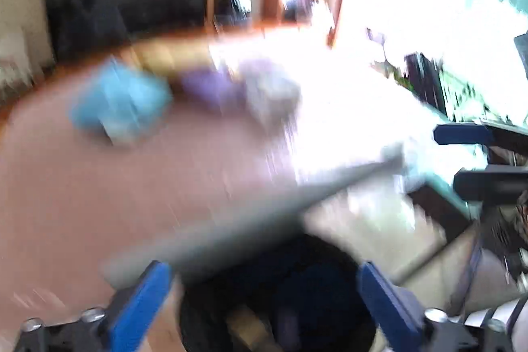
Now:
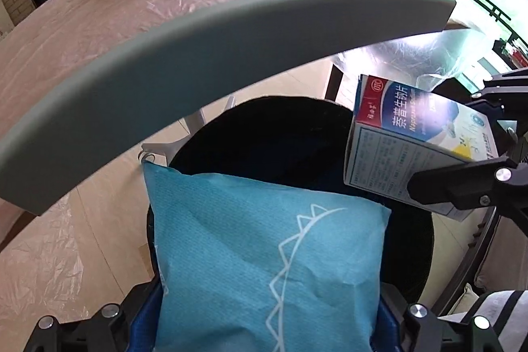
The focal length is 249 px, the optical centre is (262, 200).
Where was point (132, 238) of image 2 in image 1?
hidden
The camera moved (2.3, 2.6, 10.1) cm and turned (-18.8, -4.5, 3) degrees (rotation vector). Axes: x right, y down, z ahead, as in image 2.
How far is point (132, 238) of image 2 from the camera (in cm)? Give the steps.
In image 1: hidden, so can't triangulate
Estimated depth ~ 80.7 cm
